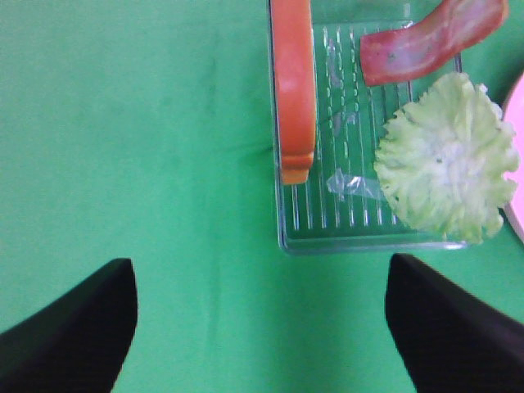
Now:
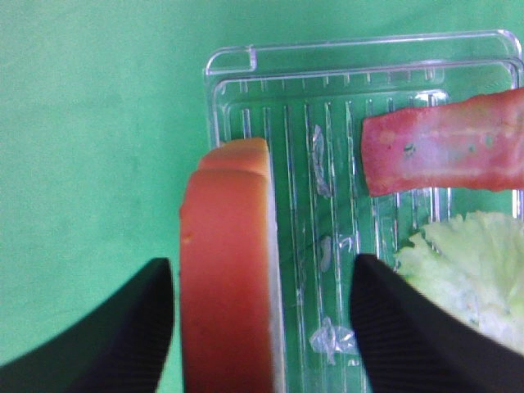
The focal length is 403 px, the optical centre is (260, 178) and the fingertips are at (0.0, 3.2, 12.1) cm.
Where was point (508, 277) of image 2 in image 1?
[454, 112]
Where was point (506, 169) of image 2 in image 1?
[447, 45]
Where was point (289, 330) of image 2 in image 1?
[313, 176]
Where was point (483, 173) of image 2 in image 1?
[436, 57]
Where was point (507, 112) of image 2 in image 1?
[444, 11]
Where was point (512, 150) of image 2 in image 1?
[448, 32]
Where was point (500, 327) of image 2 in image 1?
[453, 151]
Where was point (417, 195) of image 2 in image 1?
[397, 87]
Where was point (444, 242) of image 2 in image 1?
[417, 114]
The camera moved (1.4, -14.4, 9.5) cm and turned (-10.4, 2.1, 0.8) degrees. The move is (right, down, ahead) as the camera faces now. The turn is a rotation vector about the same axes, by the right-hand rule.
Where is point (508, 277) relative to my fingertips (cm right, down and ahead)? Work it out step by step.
In image 1: (454, 112)
Lens distortion: small
Without the rotation = (454, 112) rotated by (10.4, -2.1, -0.8) degrees = (443, 33)
Disparity in y = 33 − 277 = -244 px
Pixels from centre = 33 − 178 = -145 px
Depth = (focal length × move down − pixels from centre × move ahead) / disparity = (403 × (-14.4) − (-145) × 9.5) / (-244) = (-5803.2 − (-1377.5)) / (-244) = -4425.7 / (-244) = 18.1 cm
Right of the camera = (x − centre x) × depth / focal length = (508 − 260) × 18.1 / 403 = 11.1 cm
Down from the camera = (y − centre y) × depth / focal length = (277 − 178) × 18.1 / 403 = 4.4 cm
From the fingertips = (right, down, depth) − fingertips = (11.1, 4.4, 18.1) − (0.0, 3.2, 12.1) = (11.1, 1.2, 6.0) cm
Would closing now pinch that exact spot? no
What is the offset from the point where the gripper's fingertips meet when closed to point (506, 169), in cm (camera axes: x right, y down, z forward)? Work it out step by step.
In image 1: (447, 45)
Lens distortion: small
Without the rotation = (447, 45) rotated by (10.4, -2.1, -0.8) degrees = (441, -42)
Disparity in y = -42 − 169 = -211 px
Pixels from centre = -42 − 178 = -220 px
Depth = (focal length × move down − pixels from centre × move ahead) / disparity = (403 × (-14.4) − (-220) × 9.5) / (-211) = (-5803.2 − (-2090)) / (-211) = -3713.2 / (-211) = 17.6 cm
Right of the camera = (x − centre x) × depth / focal length = (506 − 260) × 17.6 / 403 = 10.7 cm
Down from the camera = (y − centre y) × depth / focal length = (169 − 178) × 17.6 / 403 = -0.4 cm
From the fingertips = (right, down, depth) − fingertips = (10.7, -0.4, 17.6) − (0.0, 3.2, 12.1) = (10.7, -3.6, 5.5) cm
Would closing now pinch that exact spot? no
